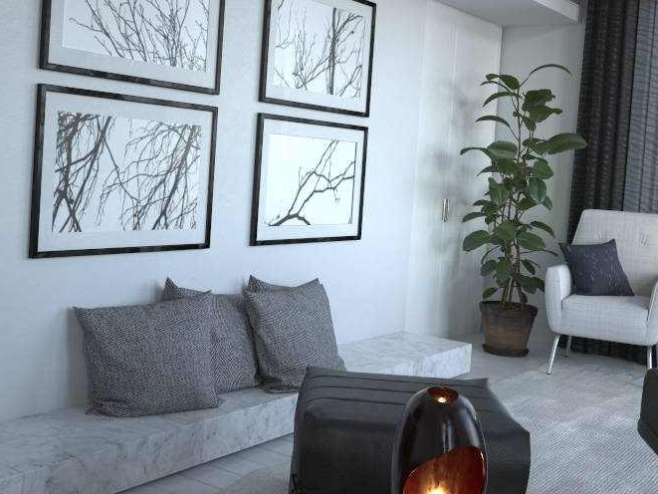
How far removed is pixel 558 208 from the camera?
17.4ft

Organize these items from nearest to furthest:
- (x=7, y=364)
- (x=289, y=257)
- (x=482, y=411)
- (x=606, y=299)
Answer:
1. (x=482, y=411)
2. (x=7, y=364)
3. (x=289, y=257)
4. (x=606, y=299)

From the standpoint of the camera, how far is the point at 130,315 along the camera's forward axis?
2.81 metres

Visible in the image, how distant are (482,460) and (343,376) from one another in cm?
112

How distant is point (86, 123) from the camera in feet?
8.87

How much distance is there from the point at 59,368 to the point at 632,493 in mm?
1839

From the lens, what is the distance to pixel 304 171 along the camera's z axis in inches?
145

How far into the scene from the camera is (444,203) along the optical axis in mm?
5011

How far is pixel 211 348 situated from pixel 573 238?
2.59m

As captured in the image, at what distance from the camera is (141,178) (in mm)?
2928

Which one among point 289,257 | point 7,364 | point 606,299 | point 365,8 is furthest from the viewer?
point 606,299

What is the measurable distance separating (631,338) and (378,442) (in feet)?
8.44

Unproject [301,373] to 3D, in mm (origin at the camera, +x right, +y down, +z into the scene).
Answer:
(-102, 455, 3206)

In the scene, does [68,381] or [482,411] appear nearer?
[482,411]

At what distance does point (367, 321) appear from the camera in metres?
4.27

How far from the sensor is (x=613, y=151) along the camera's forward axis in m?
5.00

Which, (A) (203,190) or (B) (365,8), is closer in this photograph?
(A) (203,190)

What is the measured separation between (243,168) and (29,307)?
106cm

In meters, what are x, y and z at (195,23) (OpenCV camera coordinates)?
(-0.47, -0.79, 3.05)

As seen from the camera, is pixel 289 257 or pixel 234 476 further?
pixel 289 257

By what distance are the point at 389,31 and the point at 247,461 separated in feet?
7.25

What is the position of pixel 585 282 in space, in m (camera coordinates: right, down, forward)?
(1.30, 0.18, 4.56)

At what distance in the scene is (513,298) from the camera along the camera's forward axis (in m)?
5.48
